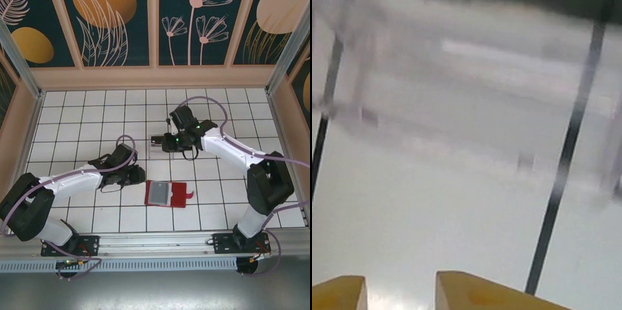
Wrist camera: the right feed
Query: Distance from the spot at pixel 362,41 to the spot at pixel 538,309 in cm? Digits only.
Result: 15.8
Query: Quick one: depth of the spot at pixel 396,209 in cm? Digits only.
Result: 21.6
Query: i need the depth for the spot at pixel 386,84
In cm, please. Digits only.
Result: 21.0
